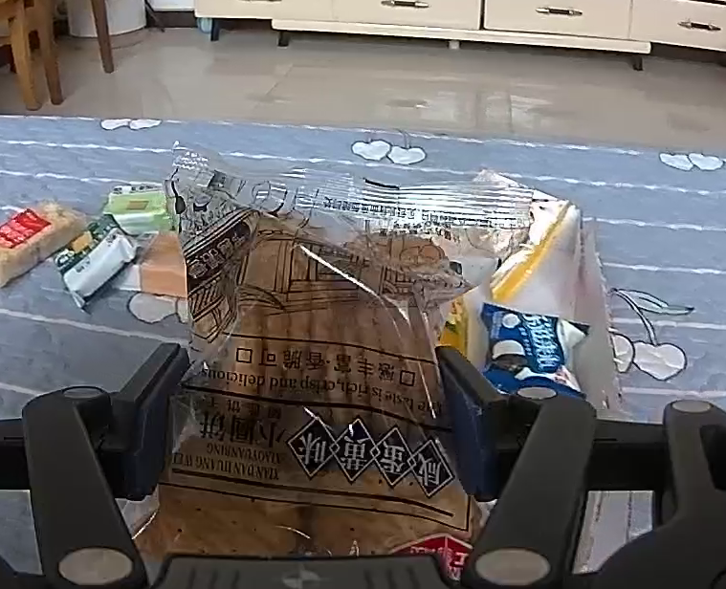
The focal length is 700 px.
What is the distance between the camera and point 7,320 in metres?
0.40

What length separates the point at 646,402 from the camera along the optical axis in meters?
0.34

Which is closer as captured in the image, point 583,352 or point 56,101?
point 583,352

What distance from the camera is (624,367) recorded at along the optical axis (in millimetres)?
367

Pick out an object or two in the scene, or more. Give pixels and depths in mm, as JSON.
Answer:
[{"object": "white open box", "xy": [598, 311], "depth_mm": 351}, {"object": "red-labelled bar", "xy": [29, 244], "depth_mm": 440}, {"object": "orange block", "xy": [163, 277], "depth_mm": 420}]

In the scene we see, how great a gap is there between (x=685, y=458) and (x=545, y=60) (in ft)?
8.32

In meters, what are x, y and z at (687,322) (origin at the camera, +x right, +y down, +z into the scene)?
(0.193, 0.022, 0.394)

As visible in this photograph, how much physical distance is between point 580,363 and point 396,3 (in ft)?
7.37

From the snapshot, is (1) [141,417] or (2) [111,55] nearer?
(1) [141,417]

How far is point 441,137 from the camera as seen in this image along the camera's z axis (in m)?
0.61

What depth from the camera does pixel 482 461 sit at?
0.10 metres

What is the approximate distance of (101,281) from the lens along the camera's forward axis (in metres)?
0.43

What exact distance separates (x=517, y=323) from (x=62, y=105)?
2.01 metres

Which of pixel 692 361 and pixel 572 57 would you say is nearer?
pixel 692 361

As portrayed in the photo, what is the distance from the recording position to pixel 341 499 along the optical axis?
0.12m

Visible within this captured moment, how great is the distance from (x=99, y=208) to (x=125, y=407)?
460mm

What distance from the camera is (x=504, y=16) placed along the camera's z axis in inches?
90.24

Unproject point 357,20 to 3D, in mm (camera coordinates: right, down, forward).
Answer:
(-14, -963, 2386)
